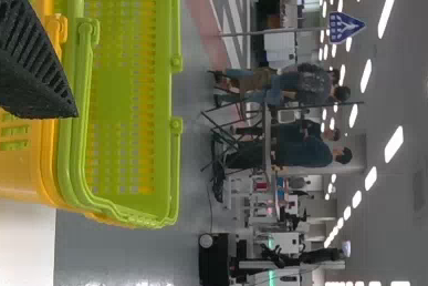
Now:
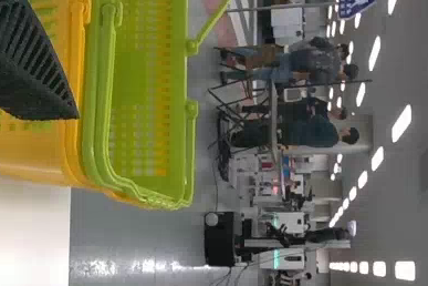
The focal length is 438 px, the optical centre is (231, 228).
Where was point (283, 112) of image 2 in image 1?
[277, 134]
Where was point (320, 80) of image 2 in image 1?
[310, 101]
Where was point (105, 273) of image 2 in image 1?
out of view
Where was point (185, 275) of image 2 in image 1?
out of view
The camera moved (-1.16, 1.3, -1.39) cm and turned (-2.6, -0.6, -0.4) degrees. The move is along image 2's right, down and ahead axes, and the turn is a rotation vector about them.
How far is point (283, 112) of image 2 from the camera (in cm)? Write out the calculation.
Match in image 1: (277, 134)
Lens distortion: small
With the camera's turn undone = (277, 134) rotated by (2.6, 0.6, 0.4) degrees = (283, 113)
Shift in y = 113 − 112 = 1 px, too small to triangulate
Estimated depth ≈ 581.1 cm
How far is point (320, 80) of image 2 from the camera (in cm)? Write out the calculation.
Match in image 1: (310, 101)
Lens distortion: small
With the camera's turn undone = (310, 101) rotated by (2.6, 0.6, 0.4) degrees = (317, 79)
Shift in x = 317 − 320 = -3 px, too small to triangulate
Estimated depth ≈ 534.4 cm
